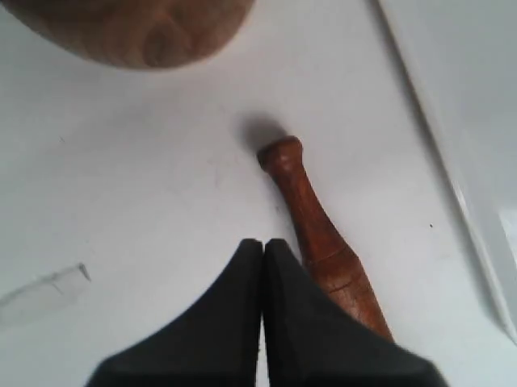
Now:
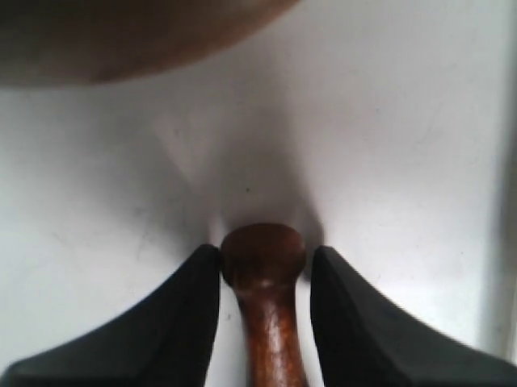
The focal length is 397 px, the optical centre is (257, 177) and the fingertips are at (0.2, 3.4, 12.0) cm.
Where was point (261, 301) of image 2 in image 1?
[284, 167]
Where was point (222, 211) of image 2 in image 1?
[252, 146]
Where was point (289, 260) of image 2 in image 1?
[293, 148]
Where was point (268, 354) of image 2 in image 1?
[298, 197]
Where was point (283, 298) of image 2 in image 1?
[296, 163]
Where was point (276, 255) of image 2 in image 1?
[284, 147]
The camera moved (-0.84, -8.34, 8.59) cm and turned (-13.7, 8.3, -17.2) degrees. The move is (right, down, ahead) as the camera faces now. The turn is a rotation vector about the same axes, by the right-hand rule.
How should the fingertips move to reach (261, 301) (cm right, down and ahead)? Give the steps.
Match in image 1: (284, 167)
Lens distortion: small
Without the rotation = (284, 167) rotated by (13.7, -8.3, 17.2) degrees = (243, 71)
Disparity in y = 71 - 301 = -230 px
Pixels from centre = 71 - 177 = -106 px
Depth = (focal length * move down - pixels from centre * move ahead) / disparity = (397 * (-8.34) - (-106) * 8.59) / (-230) = (-3310.98 - (-910.54)) / (-230) = -2400.44 / (-230) = 10.4 cm
Right of the camera = (x - centre x) * depth / focal length = (261 - 257) * 10.4 / 397 = 0.1 cm
Down from the camera = (y - centre y) * depth / focal length = (301 - 177) * 10.4 / 397 = 3.2 cm
Offset = (right, down, depth) - fingertips = (0.1, 3.2, 10.4) - (0.2, 3.4, 12.0) = (-0.1, -0.2, -1.6) cm
Between the fingers? yes
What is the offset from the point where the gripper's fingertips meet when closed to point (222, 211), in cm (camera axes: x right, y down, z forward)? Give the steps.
Match in image 1: (252, 146)
Lens distortion: small
Without the rotation = (252, 146) rotated by (13.7, -8.3, 17.2) degrees = (218, 38)
Disparity in y = 38 - 211 = -173 px
Pixels from centre = 38 - 177 = -139 px
Depth = (focal length * move down - pixels from centre * move ahead) / disparity = (397 * (-8.34) - (-139) * 8.59) / (-173) = (-3310.98 - (-1194.01)) / (-173) = -2116.97 / (-173) = 12.2 cm
Right of the camera = (x - centre x) * depth / focal length = (222 - 257) * 12.2 / 397 = -1.1 cm
Down from the camera = (y - centre y) * depth / focal length = (211 - 177) * 12.2 / 397 = 1.0 cm
Offset = (right, down, depth) - fingertips = (-1.1, 1.0, 12.2) - (0.2, 3.4, 12.0) = (-1.3, -2.4, 0.2) cm
Between the fingers? no
